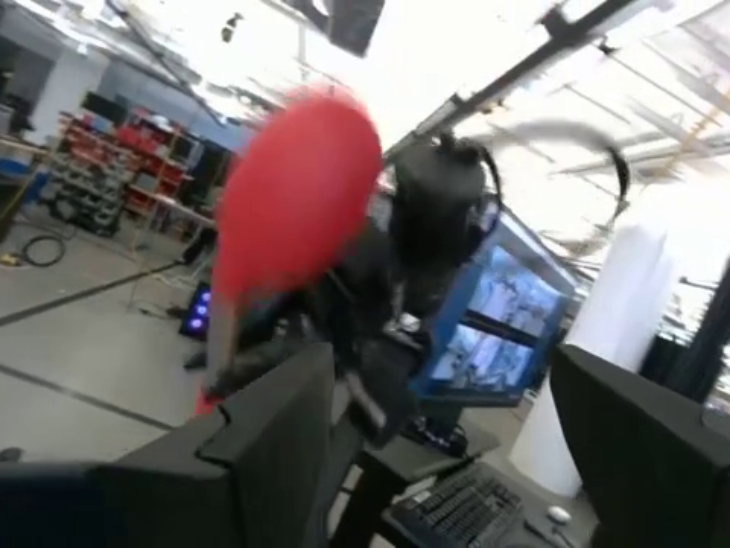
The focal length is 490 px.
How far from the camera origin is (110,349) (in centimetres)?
313.2

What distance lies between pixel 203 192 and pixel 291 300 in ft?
16.281

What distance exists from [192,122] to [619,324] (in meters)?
4.181

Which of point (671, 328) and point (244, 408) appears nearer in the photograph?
point (244, 408)

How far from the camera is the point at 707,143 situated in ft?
10.566

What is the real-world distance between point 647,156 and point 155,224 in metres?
4.528

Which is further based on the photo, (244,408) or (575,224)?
(575,224)

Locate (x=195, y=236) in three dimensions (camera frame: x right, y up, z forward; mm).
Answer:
(-1729, 382, 5195)

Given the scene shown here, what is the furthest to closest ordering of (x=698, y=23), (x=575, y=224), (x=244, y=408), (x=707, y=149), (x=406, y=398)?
1. (x=575, y=224)
2. (x=707, y=149)
3. (x=698, y=23)
4. (x=406, y=398)
5. (x=244, y=408)

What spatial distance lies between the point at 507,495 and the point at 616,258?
9.163 feet

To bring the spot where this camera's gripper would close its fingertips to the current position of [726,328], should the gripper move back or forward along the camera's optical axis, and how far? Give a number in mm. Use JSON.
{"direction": "forward", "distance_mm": 429}

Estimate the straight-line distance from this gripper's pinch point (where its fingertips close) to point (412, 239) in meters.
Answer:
0.251

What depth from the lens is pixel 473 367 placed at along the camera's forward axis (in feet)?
3.392

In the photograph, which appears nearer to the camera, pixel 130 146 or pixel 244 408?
pixel 244 408

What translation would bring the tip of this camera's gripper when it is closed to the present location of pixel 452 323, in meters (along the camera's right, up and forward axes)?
(0.145, -0.071, 0.790)

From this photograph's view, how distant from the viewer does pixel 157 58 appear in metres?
4.722

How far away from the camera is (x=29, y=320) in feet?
10.023

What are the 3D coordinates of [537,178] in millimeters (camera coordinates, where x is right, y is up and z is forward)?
(1422, 780, 3955)

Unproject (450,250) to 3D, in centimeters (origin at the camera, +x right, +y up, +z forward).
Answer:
(6.4, 1.7, 36.2)

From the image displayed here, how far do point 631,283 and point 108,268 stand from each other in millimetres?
4350

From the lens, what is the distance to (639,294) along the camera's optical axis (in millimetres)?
3254

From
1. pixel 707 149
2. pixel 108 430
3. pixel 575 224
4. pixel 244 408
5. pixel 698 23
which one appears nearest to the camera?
pixel 244 408

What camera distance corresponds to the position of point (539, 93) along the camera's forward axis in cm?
373.4

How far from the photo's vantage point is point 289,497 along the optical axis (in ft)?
0.258

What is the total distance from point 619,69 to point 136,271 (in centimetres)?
438.3

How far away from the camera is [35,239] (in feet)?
14.079

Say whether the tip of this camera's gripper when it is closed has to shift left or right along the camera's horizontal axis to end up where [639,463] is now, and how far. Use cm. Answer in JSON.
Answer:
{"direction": "right", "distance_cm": 2.4}
